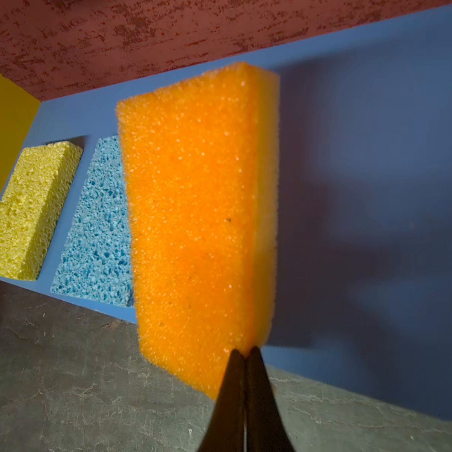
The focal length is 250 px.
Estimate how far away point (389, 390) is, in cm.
10.5
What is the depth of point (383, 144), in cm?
13.6
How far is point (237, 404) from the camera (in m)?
0.07
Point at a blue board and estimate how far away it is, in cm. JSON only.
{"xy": [442, 308], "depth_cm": 10.6}
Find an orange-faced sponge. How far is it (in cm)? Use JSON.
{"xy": [198, 130], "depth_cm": 9.2}
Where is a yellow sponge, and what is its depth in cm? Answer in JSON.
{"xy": [12, 251], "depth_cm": 21.5}
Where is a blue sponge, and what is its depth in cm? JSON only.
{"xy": [93, 275], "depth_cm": 17.0}
